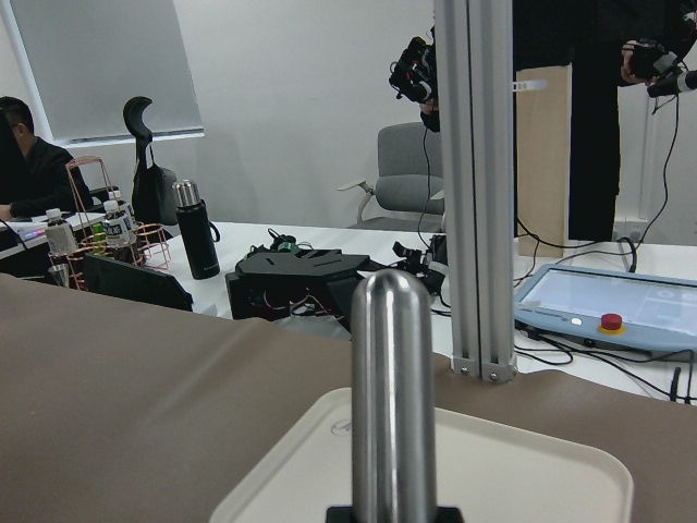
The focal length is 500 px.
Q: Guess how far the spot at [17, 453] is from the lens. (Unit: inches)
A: 22.2
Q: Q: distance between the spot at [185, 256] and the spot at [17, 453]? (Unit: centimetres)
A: 89.6
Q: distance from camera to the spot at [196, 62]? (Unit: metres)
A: 3.037
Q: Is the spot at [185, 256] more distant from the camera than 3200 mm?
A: No
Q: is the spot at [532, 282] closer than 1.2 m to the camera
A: Yes
